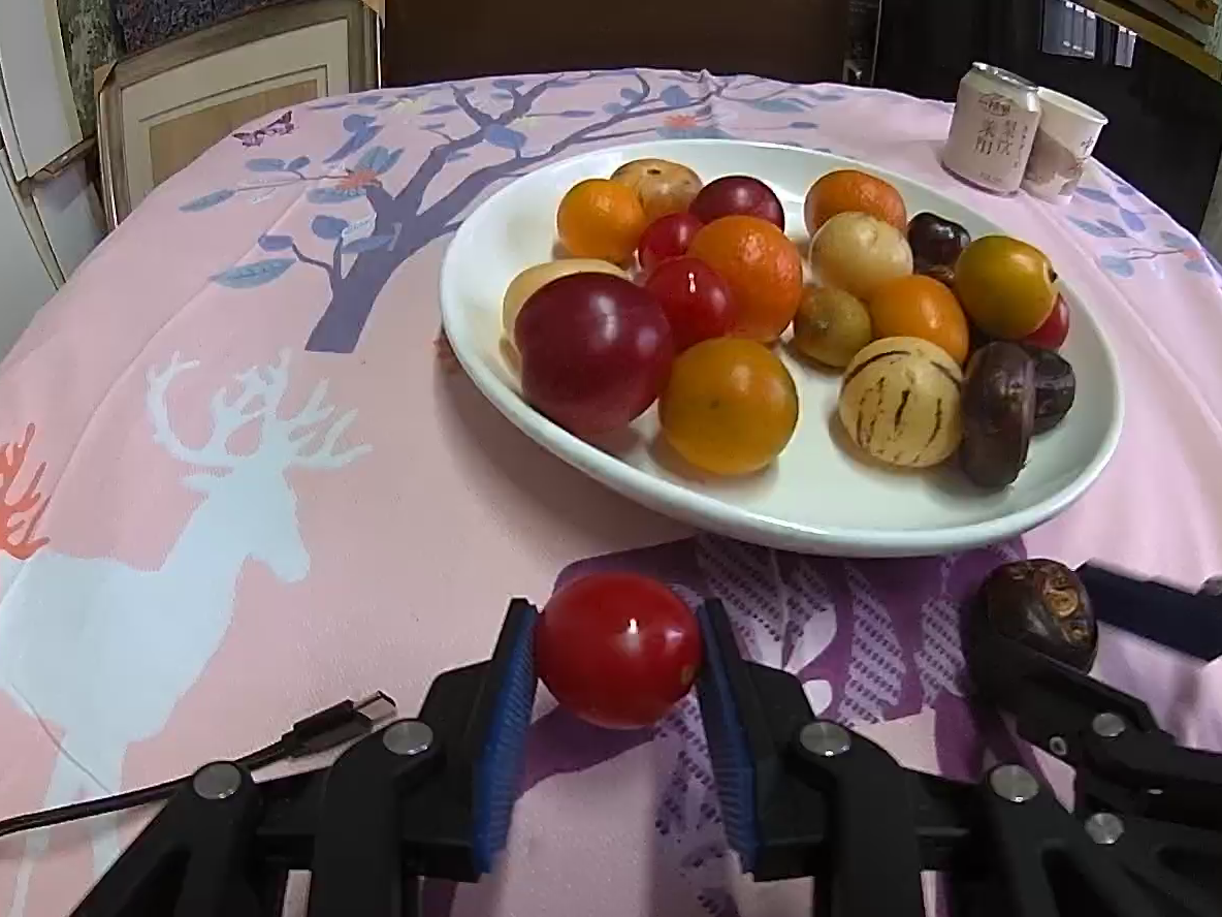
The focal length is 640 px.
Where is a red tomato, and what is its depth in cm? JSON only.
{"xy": [620, 649], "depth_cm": 10.5}
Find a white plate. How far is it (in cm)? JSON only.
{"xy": [1078, 466], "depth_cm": 15.1}
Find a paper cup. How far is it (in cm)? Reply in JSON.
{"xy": [1067, 144], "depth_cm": 34.3}
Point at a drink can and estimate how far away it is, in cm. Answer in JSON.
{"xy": [992, 130], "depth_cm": 34.5}
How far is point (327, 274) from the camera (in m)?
0.268
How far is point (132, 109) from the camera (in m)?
0.833
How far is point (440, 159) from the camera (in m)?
0.352
